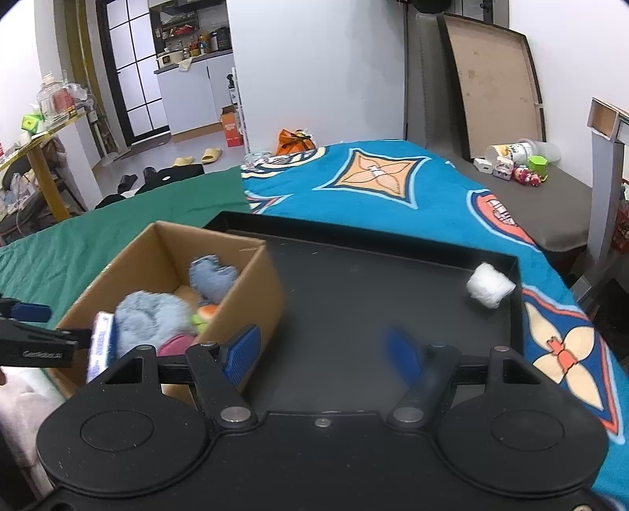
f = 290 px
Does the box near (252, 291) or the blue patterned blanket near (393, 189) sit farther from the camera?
the blue patterned blanket
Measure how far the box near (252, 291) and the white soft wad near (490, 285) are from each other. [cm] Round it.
about 23 centimeters
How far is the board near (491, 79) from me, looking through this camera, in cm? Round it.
about 59 centimeters
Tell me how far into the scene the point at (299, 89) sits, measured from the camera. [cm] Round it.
about 139 centimeters
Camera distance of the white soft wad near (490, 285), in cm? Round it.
about 26 centimeters
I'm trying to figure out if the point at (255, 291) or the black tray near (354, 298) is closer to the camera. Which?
the point at (255, 291)
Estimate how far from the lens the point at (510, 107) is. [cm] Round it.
about 62 centimeters
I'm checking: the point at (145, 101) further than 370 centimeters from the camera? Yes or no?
no
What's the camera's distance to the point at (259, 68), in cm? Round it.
about 129 centimeters
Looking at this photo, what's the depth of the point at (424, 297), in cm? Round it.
about 30 centimeters
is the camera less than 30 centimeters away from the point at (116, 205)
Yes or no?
no
